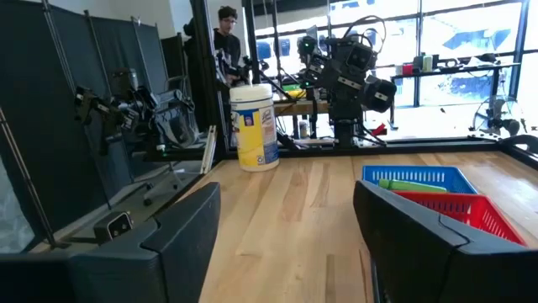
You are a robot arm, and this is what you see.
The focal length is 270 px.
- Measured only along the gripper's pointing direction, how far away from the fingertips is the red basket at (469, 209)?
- Roughly 0.22 m ahead of the tips.
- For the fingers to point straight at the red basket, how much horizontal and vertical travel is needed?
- Just 0.26 m right and 0.15 m down.
